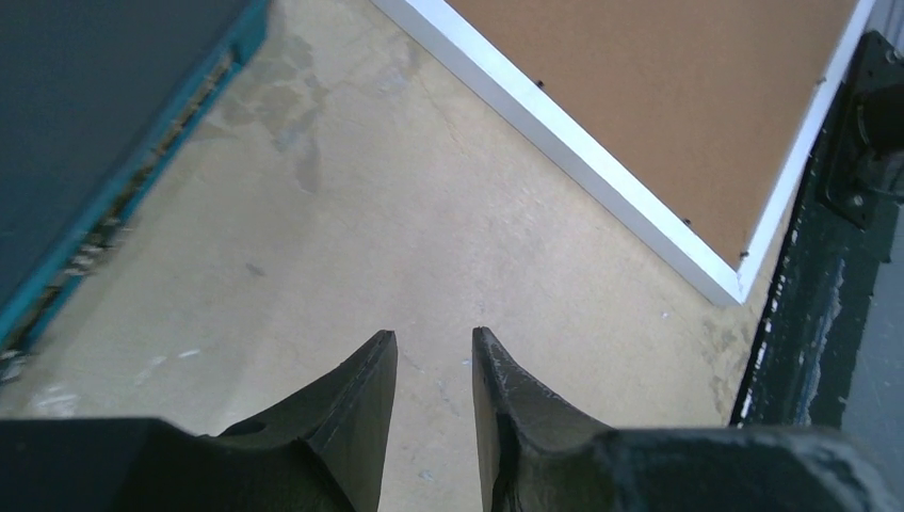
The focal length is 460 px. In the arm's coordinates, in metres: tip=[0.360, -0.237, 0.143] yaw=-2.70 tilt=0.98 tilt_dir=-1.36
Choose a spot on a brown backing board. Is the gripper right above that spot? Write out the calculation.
Brown backing board: pixel (682, 79)
Going straight down, the gripper lands at: (372, 325)
Gap right in the picture ≈ 0.239 m
Gap up in the picture ≈ 0.194 m
Picture right, in the arm's axes = (cos(yaw), sin(yaw)) = (cos(-2.70), sin(-2.70)) = (-0.904, -0.427)
Picture up, in the arm's axes = (-sin(yaw), cos(yaw)) = (0.427, -0.904)
Move = gap right × picture right + gap up × picture up = 0.239 × (-0.904, -0.427) + 0.194 × (0.427, -0.904) = (-0.133, -0.277) m
Target = tip + move = (0.360, -0.237) + (-0.133, -0.277) = (0.227, -0.514) m
Length of the move = √((-0.133)² + (-0.277)²) = 0.307 m
Lined up (within 0.02 m)? 0.307 ≥ 0.02, so no
